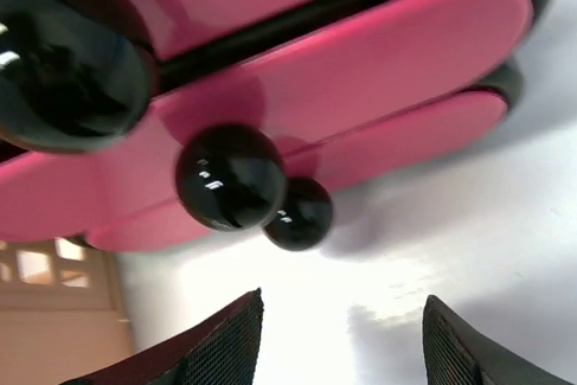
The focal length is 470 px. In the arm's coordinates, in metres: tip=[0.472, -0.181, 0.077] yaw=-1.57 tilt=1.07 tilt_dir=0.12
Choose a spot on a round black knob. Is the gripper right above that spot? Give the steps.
Round black knob: pixel (69, 84)
Going straight down, the gripper lands at: (375, 311)
Gap right in the picture ≈ -0.022 m
Gap up in the picture ≈ 0.029 m
Picture right, in the arm's axes = (cos(yaw), sin(yaw)) = (cos(-1.57), sin(-1.57)) = (0.001, -1.000)
Picture up, in the arm's axes = (-sin(yaw), cos(yaw)) = (1.000, 0.001)
Move = gap right × picture right + gap up × picture up = -0.022 × (0.001, -1.000) + 0.029 × (1.000, 0.001) = (0.029, 0.022) m
Goal = tip + move = (0.472, -0.181) + (0.029, 0.022) = (0.501, -0.159) m
Length of the move = √(0.029² + 0.022²) = 0.036 m
Lined up (within 0.02 m)? 0.036 ≥ 0.02, so no
